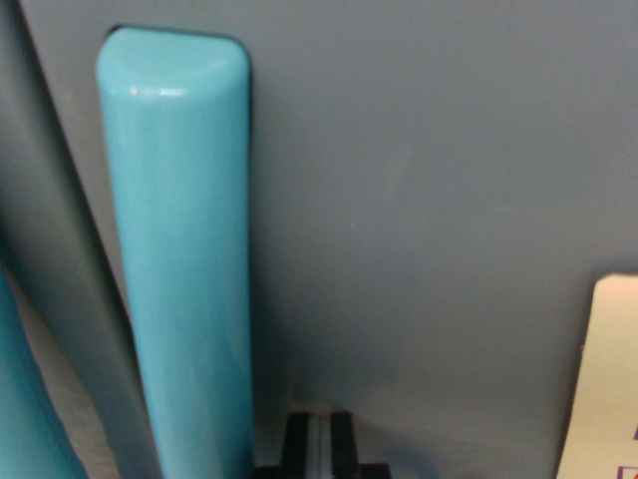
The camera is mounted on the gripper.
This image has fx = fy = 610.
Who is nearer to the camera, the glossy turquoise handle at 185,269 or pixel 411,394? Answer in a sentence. Between the glossy turquoise handle at 185,269 and pixel 411,394, the one that comes first in depth is the glossy turquoise handle at 185,269.
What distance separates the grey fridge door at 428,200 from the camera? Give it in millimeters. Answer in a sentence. The depth of the grey fridge door at 428,200 is 115 mm.
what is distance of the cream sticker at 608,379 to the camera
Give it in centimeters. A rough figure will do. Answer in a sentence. The range from the camera to the cream sticker at 608,379 is 13 cm.
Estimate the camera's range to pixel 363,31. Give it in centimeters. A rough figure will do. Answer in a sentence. Along the camera's viewing axis, pixel 363,31 is 10 cm out.
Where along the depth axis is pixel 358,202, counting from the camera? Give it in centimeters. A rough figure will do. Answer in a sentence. Seen from the camera, pixel 358,202 lies at a depth of 12 cm.
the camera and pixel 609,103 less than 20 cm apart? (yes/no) Yes.
